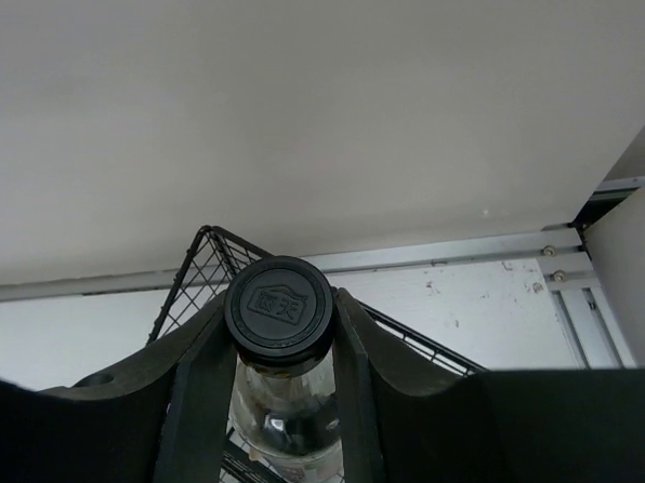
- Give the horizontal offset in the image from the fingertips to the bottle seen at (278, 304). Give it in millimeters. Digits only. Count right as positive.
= -1
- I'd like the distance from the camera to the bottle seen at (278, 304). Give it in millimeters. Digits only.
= 118
